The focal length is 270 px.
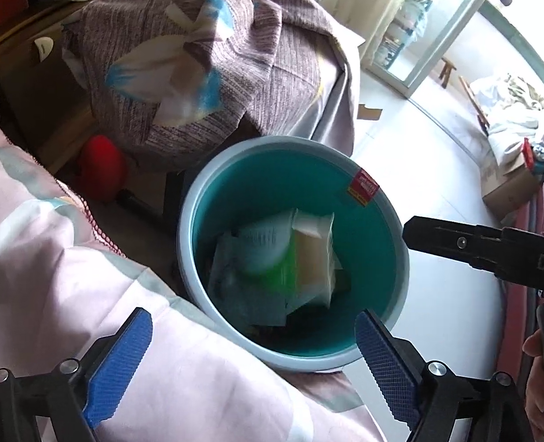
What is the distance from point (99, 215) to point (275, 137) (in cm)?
53.9

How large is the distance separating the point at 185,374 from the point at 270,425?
0.171ft

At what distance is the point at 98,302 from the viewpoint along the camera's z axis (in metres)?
0.10

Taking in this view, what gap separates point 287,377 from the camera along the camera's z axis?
0.19 metres

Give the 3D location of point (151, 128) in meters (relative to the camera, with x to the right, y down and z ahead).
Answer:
(-0.108, -0.087, 0.220)

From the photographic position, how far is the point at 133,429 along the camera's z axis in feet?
0.26

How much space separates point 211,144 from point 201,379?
21.6cm

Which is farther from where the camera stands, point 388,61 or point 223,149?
point 388,61

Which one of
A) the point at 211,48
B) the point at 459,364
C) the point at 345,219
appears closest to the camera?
the point at 211,48

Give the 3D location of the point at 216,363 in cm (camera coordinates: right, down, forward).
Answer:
(-2.8, 7.4, 12.5)

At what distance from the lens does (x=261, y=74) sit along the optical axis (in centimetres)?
24.3

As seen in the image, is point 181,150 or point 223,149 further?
point 223,149

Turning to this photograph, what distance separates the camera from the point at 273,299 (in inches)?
13.09

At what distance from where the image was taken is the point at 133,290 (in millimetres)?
126

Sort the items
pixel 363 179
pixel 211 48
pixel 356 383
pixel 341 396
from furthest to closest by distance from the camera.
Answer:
pixel 356 383 > pixel 363 179 > pixel 211 48 > pixel 341 396

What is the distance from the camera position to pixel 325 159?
0.30m

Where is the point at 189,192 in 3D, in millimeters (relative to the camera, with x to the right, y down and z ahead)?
(-70, -25, 222)

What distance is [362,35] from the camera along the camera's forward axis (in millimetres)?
1017

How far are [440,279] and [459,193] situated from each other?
22.44 inches

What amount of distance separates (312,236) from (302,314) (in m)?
0.11

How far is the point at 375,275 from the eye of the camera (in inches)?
11.82

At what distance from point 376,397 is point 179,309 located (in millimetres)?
725

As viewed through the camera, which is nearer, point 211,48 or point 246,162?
point 211,48
